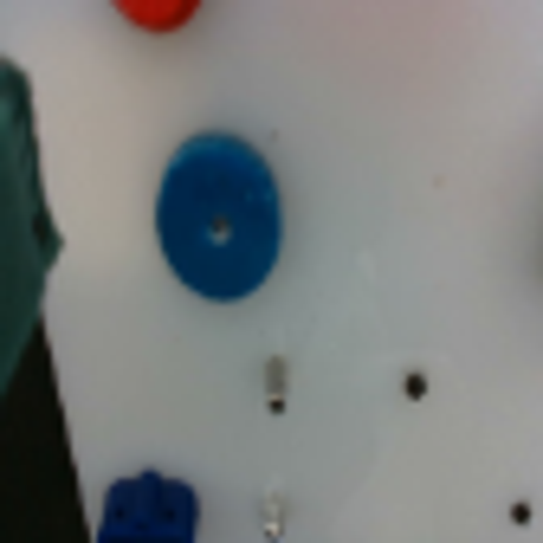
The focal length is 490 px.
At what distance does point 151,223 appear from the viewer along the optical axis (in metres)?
0.339

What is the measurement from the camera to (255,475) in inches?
15.04

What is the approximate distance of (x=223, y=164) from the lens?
0.931 feet

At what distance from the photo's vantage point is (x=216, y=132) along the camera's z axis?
0.987 feet

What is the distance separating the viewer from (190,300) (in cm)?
35.1

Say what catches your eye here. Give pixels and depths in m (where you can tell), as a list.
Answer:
- blue gear [216, 229]: 0.300 m
- dark green mass [22, 326]
- red gear [151, 9]

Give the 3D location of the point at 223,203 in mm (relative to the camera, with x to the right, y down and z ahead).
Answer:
(-31, -41, 293)

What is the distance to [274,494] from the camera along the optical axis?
0.387 metres

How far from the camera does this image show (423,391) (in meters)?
0.322

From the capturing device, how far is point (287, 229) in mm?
303
